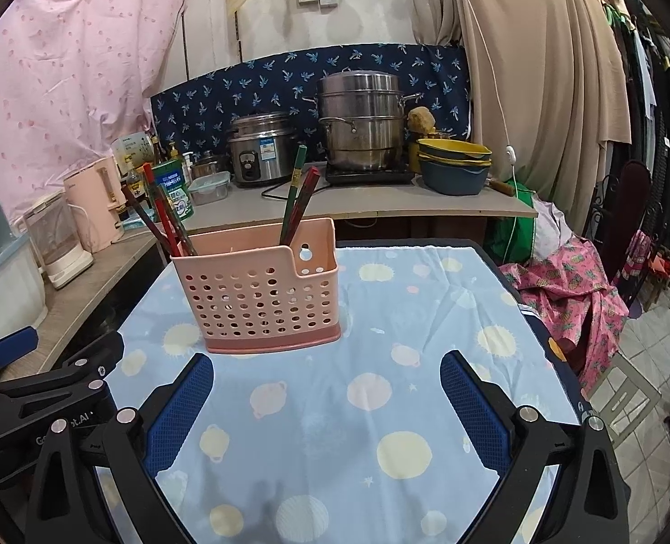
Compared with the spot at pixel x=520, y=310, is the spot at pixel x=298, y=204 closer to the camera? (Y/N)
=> Y
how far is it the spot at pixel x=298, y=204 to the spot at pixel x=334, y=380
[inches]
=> 7.7 in
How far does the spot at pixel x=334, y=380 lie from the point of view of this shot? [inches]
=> 11.9 in
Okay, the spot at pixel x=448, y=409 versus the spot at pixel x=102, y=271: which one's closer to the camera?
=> The spot at pixel x=448, y=409
